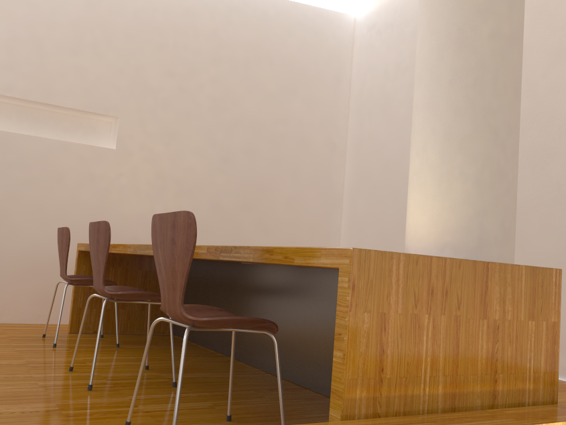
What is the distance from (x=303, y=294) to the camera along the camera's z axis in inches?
113

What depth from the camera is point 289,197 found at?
5.51 meters

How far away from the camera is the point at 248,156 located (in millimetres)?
5323

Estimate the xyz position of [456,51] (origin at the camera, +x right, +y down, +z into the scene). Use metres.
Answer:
(0.67, -0.62, 2.28)

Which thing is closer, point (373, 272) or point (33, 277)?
point (373, 272)

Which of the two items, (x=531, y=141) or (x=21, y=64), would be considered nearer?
(x=531, y=141)

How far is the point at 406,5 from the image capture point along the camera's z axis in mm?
5302

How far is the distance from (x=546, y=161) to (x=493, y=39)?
1870 mm

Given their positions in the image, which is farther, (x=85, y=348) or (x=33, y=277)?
(x=33, y=277)

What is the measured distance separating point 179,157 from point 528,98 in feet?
9.00

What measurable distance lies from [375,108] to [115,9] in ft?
7.94

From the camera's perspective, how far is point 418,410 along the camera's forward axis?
1431mm

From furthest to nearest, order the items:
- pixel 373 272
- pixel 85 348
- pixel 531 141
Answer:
pixel 531 141 → pixel 85 348 → pixel 373 272

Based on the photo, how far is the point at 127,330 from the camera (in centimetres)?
421

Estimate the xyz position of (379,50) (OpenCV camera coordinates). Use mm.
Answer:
(908, -1522, 5577)

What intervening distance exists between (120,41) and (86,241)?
162 centimetres

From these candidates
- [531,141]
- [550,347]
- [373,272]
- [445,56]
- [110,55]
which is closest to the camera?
[373,272]

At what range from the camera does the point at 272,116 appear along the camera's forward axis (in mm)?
5460

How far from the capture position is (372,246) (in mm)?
5341

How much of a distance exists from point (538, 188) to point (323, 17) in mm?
2884

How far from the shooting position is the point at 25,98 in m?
4.43

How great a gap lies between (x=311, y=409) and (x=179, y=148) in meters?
3.11

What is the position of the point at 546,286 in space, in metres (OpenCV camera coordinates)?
(0.75, 0.21, 1.68)
